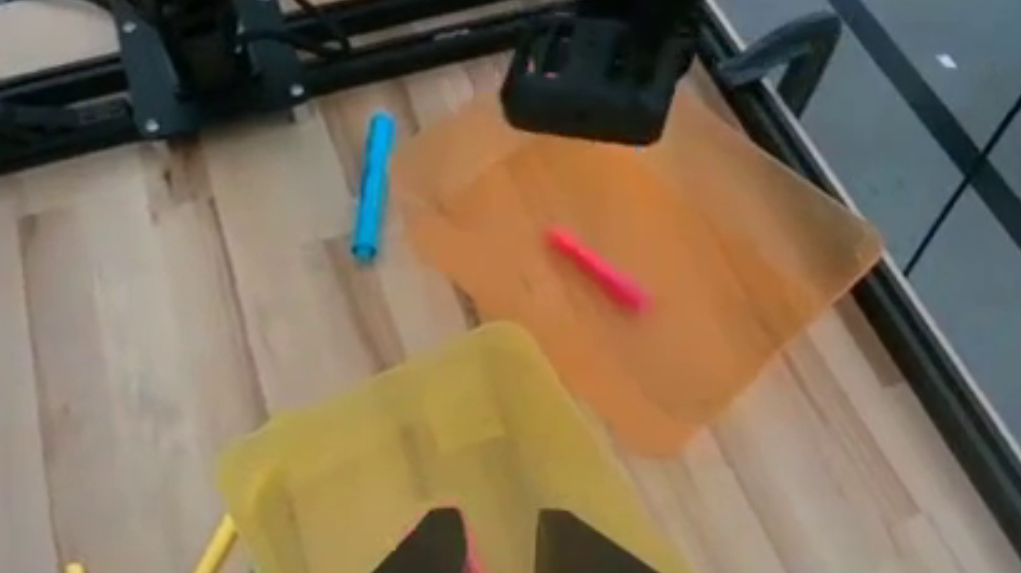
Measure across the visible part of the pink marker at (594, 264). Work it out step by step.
True size ≈ 8.4 cm
Edges: (551, 227), (643, 307)
Size in pixels = sqrt((643 - 551)^2 + (307 - 227)^2) = 122 px
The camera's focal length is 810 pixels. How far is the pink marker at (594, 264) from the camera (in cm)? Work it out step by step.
Distance = focal length * true size / size in pixels = 810 * 8.4 / 122 = 55.8 cm
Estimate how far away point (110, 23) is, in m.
0.650
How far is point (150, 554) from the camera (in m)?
0.465
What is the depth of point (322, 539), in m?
0.467
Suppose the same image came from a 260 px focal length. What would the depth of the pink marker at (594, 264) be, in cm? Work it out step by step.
Distance = focal length * true size / size in pixels = 260 * 8.4 / 122 = 17.9 cm
